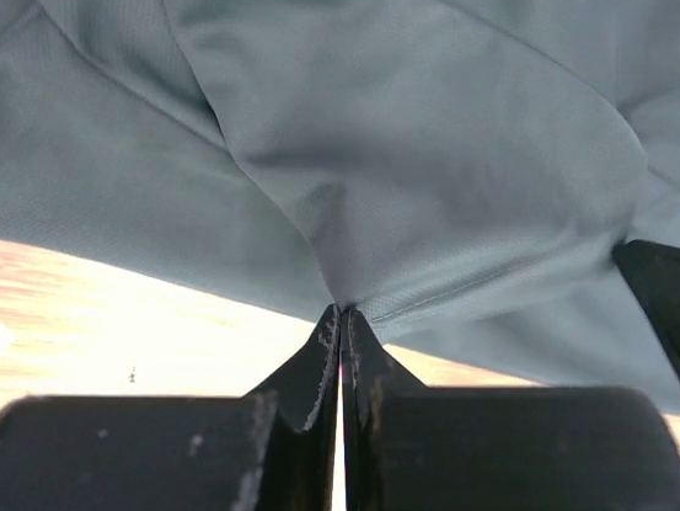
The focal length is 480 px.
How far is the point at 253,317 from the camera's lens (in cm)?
20.9

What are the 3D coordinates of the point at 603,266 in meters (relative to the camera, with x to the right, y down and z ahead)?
(0.142, 0.006, 0.255)

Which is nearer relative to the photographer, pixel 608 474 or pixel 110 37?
pixel 608 474

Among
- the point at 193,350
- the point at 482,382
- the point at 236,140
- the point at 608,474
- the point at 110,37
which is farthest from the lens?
the point at 482,382

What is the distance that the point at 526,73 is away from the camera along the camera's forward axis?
0.635 ft

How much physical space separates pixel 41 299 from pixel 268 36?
12.3cm

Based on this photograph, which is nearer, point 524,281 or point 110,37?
point 110,37

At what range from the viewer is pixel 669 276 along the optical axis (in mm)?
176

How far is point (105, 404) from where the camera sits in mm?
34

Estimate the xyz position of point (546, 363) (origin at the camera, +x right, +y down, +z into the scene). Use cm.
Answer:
(12.2, 6.4, 28.0)

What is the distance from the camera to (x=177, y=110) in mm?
156

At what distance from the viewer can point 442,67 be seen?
182 mm

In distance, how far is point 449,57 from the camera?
0.182m

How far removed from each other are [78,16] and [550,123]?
0.178 m

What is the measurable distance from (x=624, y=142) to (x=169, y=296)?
0.216 metres

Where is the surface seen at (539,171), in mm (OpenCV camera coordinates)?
(87, -36, 207)

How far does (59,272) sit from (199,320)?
2.13 inches

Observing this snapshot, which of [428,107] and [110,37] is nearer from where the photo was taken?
[110,37]

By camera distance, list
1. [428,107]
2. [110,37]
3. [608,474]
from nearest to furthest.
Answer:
[608,474]
[110,37]
[428,107]

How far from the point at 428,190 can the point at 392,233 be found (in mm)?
23

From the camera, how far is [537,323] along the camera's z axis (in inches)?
10.44

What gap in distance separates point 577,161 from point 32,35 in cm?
21.0

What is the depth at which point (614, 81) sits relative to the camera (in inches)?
8.46
